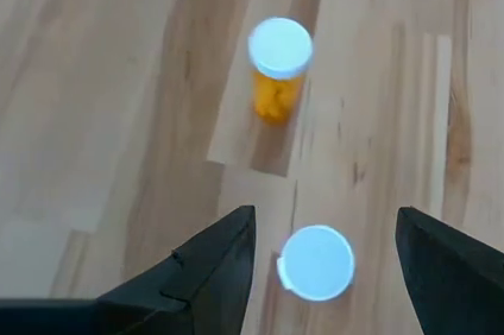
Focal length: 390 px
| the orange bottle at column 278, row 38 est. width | 2 cm |
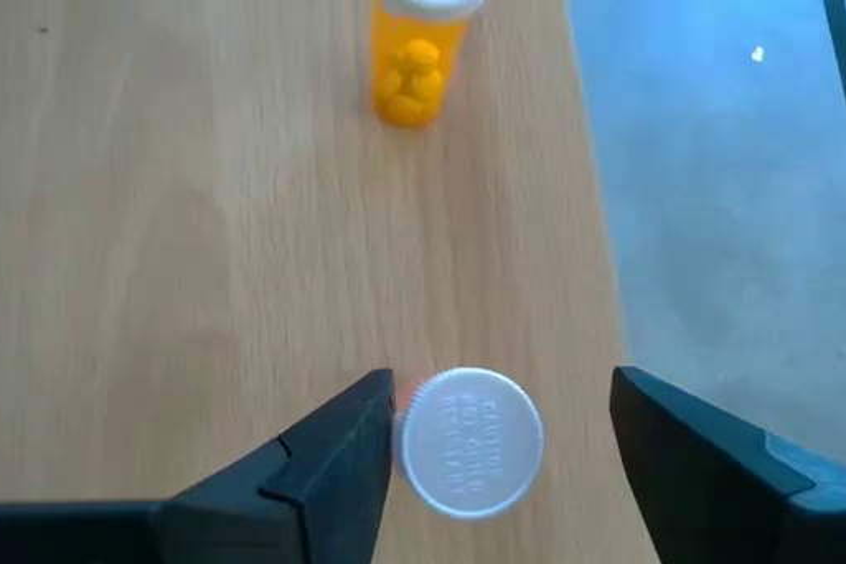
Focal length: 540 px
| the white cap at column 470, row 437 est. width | 3 cm |
